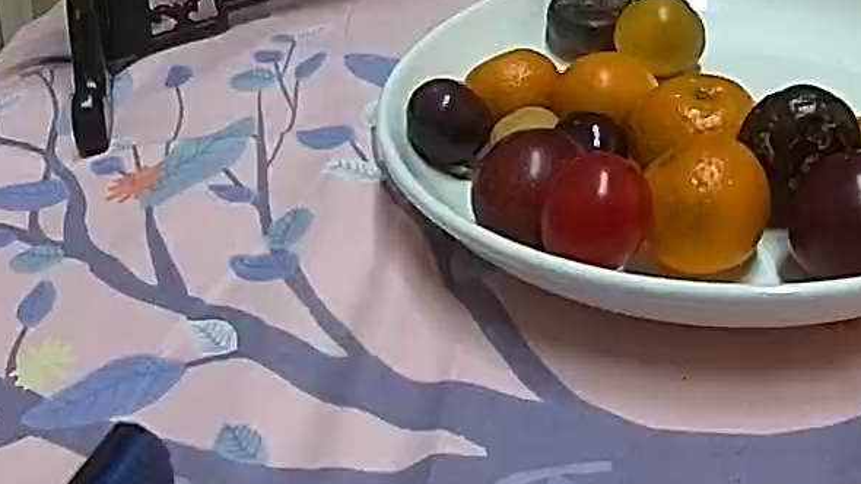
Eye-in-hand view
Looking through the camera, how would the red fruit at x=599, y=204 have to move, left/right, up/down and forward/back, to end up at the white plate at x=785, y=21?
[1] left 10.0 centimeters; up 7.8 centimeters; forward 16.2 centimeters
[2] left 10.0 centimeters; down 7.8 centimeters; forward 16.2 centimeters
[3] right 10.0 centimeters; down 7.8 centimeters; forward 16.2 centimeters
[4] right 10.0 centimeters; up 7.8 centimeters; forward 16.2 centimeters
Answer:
4
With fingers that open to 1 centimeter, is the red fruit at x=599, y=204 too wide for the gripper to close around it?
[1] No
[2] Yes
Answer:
2
